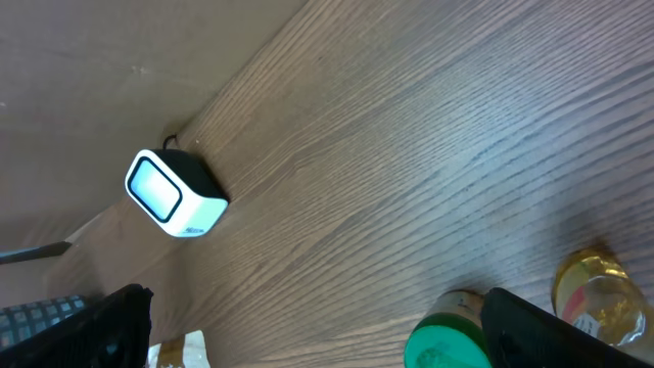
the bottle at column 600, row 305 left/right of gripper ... right
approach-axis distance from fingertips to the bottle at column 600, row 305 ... 79 mm
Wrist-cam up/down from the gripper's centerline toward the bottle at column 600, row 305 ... down
